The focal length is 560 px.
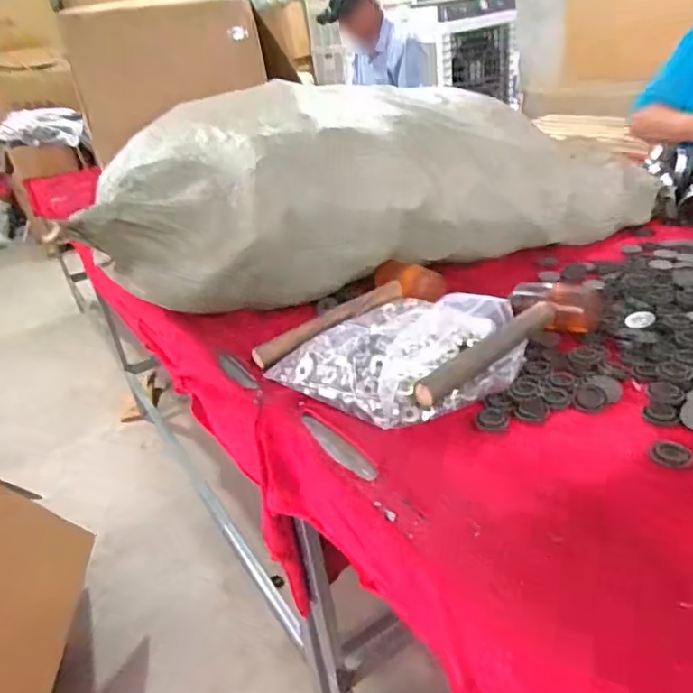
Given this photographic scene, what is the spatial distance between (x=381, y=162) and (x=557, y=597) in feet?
2.022

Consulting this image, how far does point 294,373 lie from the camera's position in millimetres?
669

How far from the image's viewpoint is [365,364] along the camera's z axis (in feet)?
2.109

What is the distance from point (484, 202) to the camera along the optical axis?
869 mm

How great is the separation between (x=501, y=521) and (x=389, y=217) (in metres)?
0.502

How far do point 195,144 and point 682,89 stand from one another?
1374 mm

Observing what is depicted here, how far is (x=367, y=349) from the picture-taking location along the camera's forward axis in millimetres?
660

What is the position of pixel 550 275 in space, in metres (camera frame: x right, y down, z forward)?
(0.323, -0.112, 0.885)

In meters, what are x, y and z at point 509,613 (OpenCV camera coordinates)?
(0.124, 0.202, 0.425)

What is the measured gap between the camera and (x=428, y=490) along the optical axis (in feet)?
1.631

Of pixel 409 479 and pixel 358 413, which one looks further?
pixel 358 413

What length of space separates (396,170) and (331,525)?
0.509 m

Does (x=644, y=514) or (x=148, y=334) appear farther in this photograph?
(x=148, y=334)

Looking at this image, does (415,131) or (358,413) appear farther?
(415,131)

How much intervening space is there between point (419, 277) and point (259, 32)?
732mm

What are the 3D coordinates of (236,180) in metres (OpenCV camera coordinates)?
(-0.148, -0.225, 0.759)

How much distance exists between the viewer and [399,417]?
1.920 feet

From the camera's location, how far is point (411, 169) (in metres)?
0.827

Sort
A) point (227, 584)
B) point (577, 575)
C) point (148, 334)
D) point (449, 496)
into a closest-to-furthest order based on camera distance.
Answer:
point (577, 575) → point (449, 496) → point (148, 334) → point (227, 584)

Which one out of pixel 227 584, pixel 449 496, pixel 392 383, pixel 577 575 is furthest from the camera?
pixel 227 584

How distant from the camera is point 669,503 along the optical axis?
461mm

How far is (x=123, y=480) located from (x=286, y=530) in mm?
1275

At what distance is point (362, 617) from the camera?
981 mm
